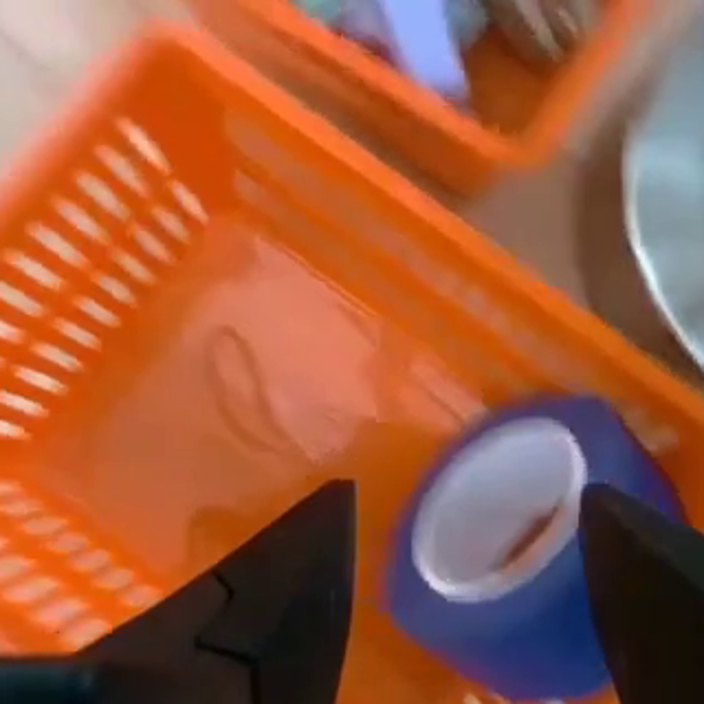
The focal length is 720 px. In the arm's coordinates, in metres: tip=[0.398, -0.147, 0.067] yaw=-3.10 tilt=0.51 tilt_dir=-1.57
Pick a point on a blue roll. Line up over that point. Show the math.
Blue roll: pixel (487, 584)
Going straight down, the gripper lands at: (456, 513)
Offset right in the image ≈ 0.004 m
Offset up in the image ≈ -0.012 m
Image right, in the arm's axes = (cos(yaw), sin(yaw)) = (cos(-3.10), sin(-3.10)) = (-0.999, -0.042)
Image up, in the arm's axes = (-sin(yaw), cos(yaw)) = (0.042, -0.999)
Move = offset right × image right + offset up × image up = 0.004 × (-0.999, -0.042) + (-0.012) × (0.042, -0.999) = (-0.005, 0.012) m
Goal = tip + move = (0.398, -0.147) + (-0.005, 0.012) = (0.393, -0.135) m
Length of the move = √((-0.005)² + 0.012²) = 0.013 m
Lined up to begin with (within 0.02 m)? 0.013 < 0.02, so yes
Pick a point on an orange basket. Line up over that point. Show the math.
Orange basket: pixel (207, 326)
Going straight down, the gripper lands at: (456, 513)
Offset right in the image ≈ -0.061 m
Offset up in the image ≈ 0.048 m
Image right, in the arm's axes = (cos(yaw), sin(yaw)) = (cos(-3.10), sin(-3.10)) = (-0.999, -0.042)
Image up, in the arm's axes = (-sin(yaw), cos(yaw)) = (0.042, -0.999)
Move = offset right × image right + offset up × image up = -0.061 × (-0.999, -0.042) + 0.048 × (0.042, -0.999) = (0.063, -0.045) m
Goal = tip + move = (0.398, -0.147) + (0.063, -0.045) = (0.461, -0.192) m
Length of the move = √(0.063² + (-0.045)²) = 0.077 m
Lined up to begin with (within 0.02 m)? 0.077 ≥ 0.02, so no
